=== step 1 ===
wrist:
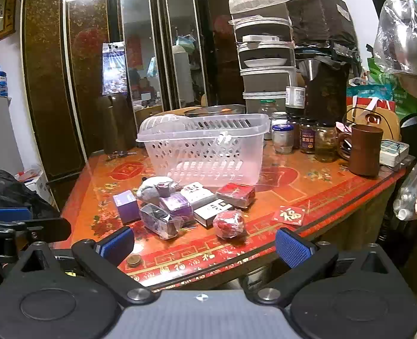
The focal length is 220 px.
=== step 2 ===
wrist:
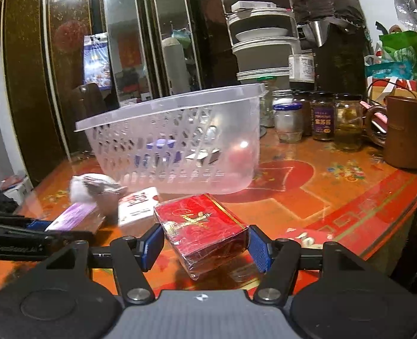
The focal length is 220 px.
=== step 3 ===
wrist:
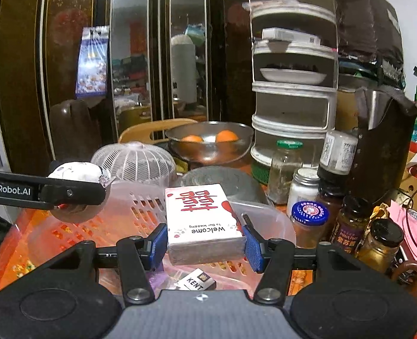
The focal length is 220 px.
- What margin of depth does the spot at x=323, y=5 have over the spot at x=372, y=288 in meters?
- 0.32 meters
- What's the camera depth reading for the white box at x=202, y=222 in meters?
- 0.13 meters
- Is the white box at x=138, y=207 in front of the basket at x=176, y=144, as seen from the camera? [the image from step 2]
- Yep
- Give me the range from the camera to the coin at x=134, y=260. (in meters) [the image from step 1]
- 0.28 meters
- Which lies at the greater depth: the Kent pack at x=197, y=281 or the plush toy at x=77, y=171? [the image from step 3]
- The Kent pack
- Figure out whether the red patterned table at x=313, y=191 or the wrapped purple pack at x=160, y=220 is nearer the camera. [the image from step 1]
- The wrapped purple pack
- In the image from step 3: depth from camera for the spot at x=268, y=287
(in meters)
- 0.06 meters
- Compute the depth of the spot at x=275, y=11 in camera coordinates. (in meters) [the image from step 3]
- 0.40 meters
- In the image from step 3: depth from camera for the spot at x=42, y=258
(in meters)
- 0.18 meters
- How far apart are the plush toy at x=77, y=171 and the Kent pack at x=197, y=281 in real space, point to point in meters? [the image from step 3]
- 0.21 meters
